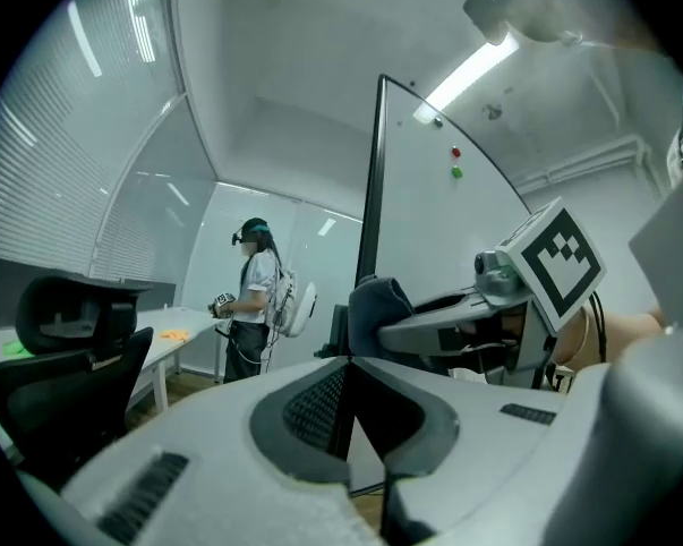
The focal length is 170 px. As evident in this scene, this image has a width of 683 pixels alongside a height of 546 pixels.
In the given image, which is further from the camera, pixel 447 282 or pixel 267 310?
pixel 267 310

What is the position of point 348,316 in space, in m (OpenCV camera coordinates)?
(0.007, 0.046, 0.174)

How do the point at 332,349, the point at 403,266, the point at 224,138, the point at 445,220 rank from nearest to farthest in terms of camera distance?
1. the point at 332,349
2. the point at 403,266
3. the point at 445,220
4. the point at 224,138

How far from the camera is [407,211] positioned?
232mm

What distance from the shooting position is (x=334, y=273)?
7.346 ft

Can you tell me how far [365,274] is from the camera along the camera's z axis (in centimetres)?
19.7

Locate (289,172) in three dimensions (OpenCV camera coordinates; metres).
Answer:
(-0.711, -1.361, 2.094)

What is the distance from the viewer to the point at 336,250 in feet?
7.481

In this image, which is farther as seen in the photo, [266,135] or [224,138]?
[266,135]

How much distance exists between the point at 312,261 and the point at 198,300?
57.25 inches

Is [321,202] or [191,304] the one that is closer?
[191,304]

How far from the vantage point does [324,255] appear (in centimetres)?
222.2

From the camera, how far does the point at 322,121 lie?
7.183 feet

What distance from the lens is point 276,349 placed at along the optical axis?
1.839 meters

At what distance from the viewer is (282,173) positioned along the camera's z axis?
2.068 metres

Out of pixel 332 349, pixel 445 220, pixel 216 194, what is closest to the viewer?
pixel 332 349

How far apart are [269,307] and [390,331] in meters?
1.056

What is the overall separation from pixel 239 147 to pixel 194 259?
1610mm

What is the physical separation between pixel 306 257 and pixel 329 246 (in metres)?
0.339

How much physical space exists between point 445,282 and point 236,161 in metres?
2.727

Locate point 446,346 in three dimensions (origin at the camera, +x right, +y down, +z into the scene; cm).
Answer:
(8.3, 5.8, 11.5)

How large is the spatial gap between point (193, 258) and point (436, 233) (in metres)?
2.395

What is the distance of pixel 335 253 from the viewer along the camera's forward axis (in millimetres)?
2274
